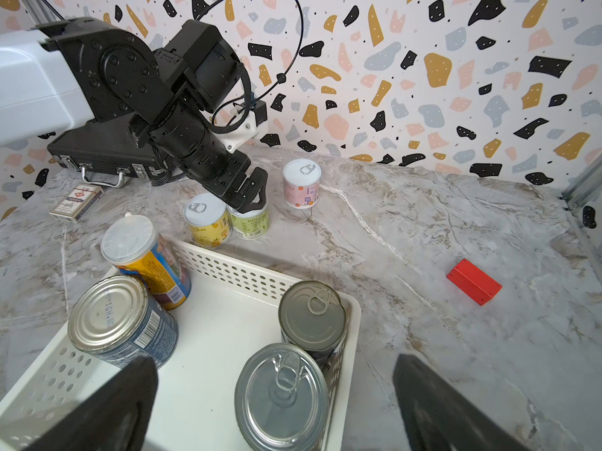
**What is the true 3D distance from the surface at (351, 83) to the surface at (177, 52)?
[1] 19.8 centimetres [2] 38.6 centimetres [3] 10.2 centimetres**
2

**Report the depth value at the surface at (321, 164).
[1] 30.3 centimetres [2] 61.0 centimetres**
2

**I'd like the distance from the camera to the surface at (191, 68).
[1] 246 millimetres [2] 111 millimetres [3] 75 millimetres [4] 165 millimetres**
1

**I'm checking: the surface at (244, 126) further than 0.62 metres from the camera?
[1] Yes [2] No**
2

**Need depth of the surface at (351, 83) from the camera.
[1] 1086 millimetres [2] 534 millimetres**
2

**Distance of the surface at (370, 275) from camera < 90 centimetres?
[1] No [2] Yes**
2

